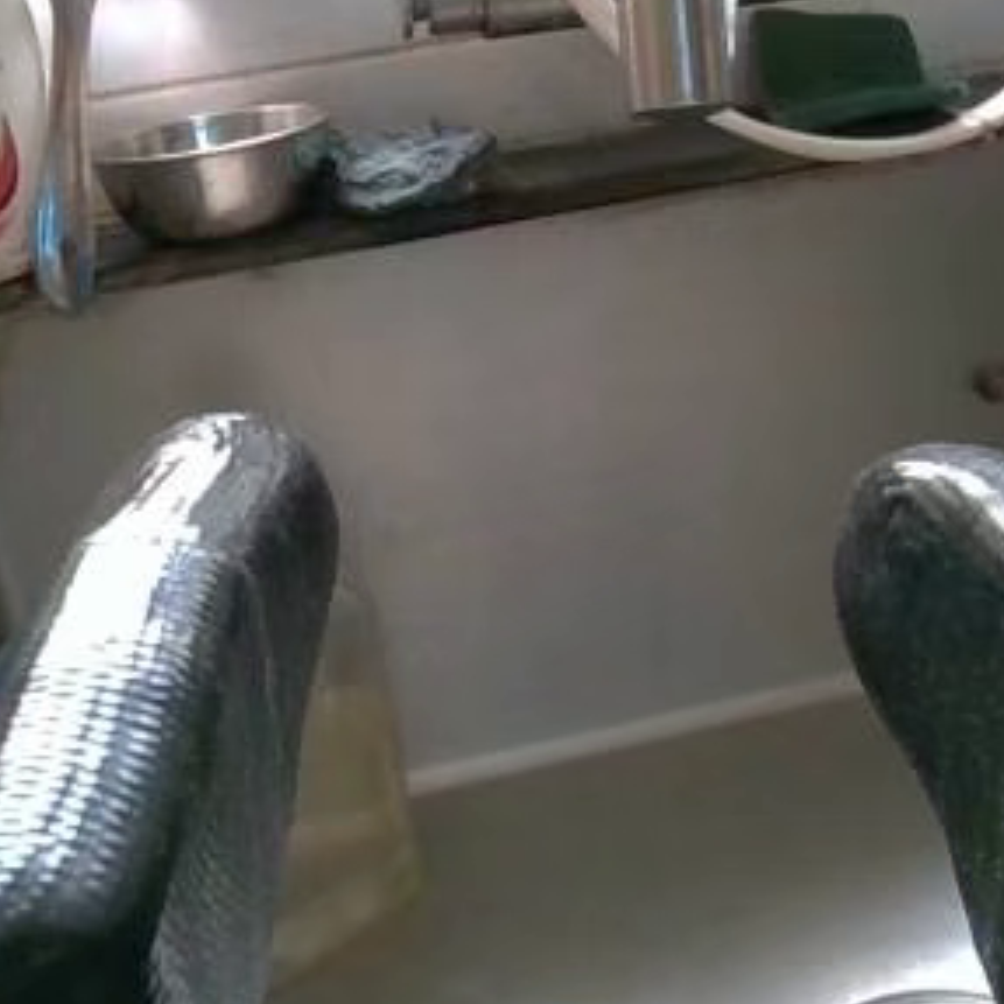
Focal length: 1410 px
(1) Hooking the steel bowl at (204, 176) and towing it rightward across the picture would take it which way, toward the centre or away from the centre?
A) toward the centre B) away from the centre
Solution: A
(2) If the camera pans steadily, which direction, right or left, keeps the steel bowl at (204, 176) in view the longest?
A) right B) left
Solution: B
